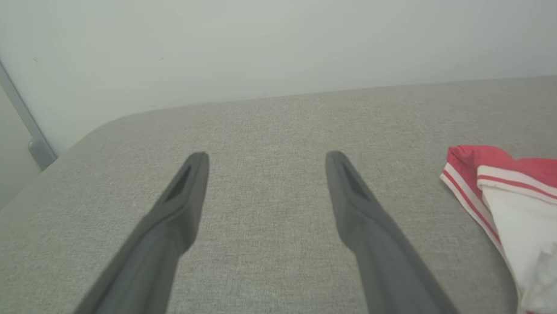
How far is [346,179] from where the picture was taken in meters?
0.091

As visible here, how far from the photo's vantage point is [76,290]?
23.1cm

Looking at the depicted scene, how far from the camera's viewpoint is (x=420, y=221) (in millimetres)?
236

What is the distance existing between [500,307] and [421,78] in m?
0.534

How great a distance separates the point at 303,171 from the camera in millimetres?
302

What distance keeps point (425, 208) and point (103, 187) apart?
335 mm

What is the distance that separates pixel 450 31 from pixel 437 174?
17.07 inches

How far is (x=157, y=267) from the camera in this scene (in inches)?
2.71

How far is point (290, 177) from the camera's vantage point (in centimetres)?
29.7

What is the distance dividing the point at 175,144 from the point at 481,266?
0.345 m

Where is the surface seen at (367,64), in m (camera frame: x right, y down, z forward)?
(0.187, -0.194, 0.610)

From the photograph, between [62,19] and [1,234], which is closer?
[1,234]

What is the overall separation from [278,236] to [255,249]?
21 millimetres

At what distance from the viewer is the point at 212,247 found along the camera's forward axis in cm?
24.4

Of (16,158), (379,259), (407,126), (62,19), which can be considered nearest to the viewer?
(379,259)

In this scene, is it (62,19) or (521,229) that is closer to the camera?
(521,229)

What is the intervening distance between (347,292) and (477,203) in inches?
5.09

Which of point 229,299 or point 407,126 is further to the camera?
point 407,126

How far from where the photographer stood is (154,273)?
0.068m

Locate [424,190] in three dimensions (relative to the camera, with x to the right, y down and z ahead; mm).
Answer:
(129, 30, 259)

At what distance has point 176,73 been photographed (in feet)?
2.169

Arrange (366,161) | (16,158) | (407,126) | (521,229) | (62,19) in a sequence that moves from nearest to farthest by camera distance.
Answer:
(521,229) < (366,161) < (407,126) < (62,19) < (16,158)

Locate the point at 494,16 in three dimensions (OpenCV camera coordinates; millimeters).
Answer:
(417, -269, 537)
